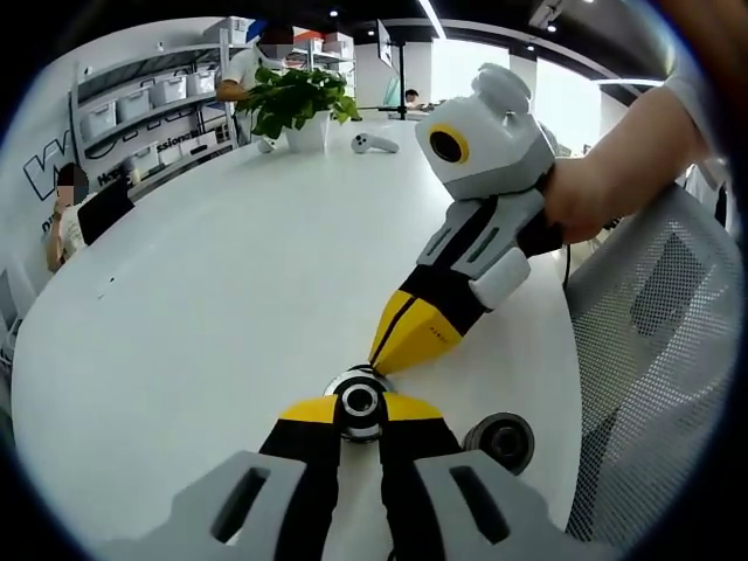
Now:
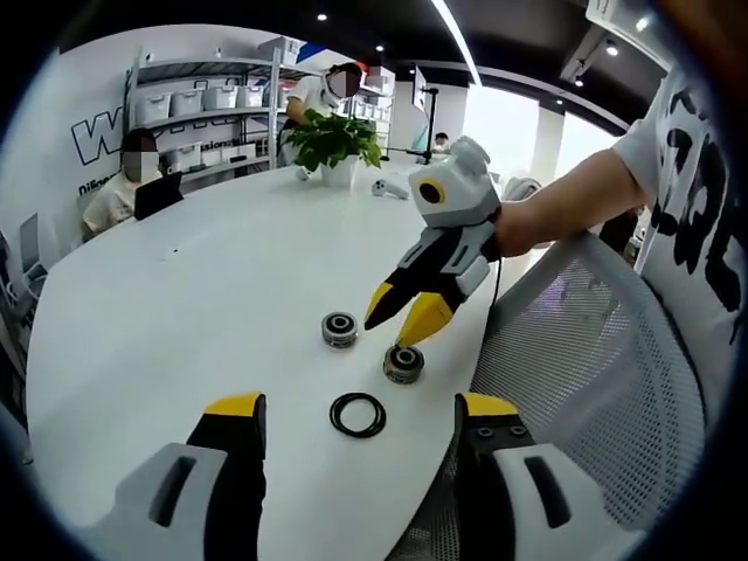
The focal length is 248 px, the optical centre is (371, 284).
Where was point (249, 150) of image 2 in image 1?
[209, 138]
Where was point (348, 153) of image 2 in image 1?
[317, 109]
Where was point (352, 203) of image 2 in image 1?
[331, 167]
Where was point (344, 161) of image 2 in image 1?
[312, 120]
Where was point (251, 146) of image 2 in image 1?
[211, 134]
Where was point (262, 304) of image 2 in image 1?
[216, 361]
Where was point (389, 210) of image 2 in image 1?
[378, 169]
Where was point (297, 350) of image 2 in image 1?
hidden
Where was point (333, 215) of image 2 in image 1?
[309, 184]
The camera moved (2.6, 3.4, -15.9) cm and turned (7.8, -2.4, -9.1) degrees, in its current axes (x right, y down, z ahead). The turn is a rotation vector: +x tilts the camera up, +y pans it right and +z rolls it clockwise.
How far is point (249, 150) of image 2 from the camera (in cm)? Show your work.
Same point in image 1: (209, 138)
Lens distortion: too large to triangulate
Depth ~ 207.9 cm
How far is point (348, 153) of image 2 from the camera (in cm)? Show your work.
Same point in image 1: (317, 109)
Lens distortion: too large to triangulate
Depth ~ 78.9 cm
